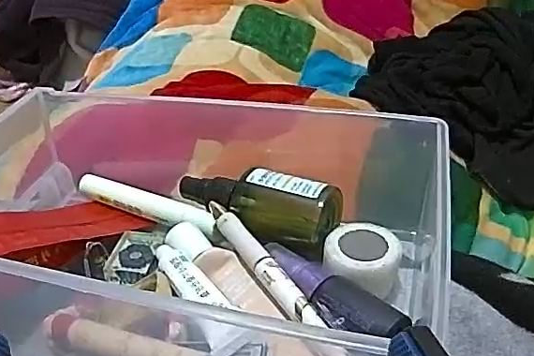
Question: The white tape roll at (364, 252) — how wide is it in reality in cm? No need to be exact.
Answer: 4 cm.

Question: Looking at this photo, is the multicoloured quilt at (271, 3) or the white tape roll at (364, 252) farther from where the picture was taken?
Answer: The multicoloured quilt.

